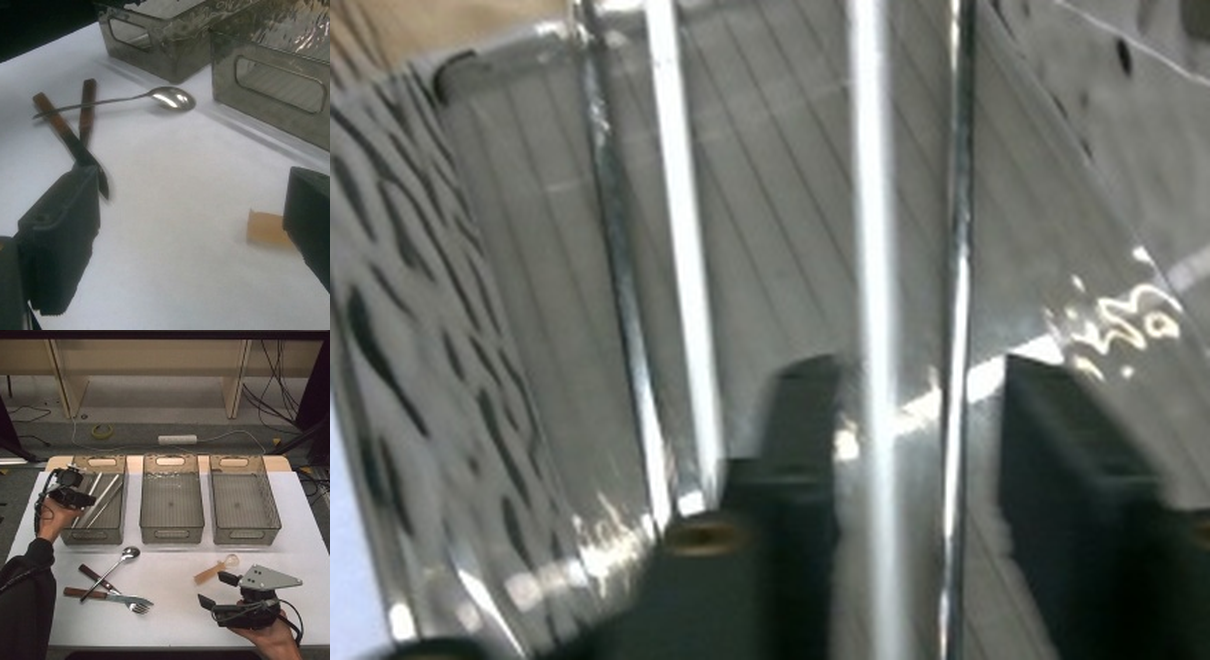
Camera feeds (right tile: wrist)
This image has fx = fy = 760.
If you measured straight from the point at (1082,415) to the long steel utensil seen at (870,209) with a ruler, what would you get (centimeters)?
11.2 cm.
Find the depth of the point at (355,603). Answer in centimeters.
16.6 cm.
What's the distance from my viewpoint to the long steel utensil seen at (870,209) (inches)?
7.5 in.
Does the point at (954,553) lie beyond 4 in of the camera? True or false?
True.
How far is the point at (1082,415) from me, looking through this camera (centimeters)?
8.6 cm.
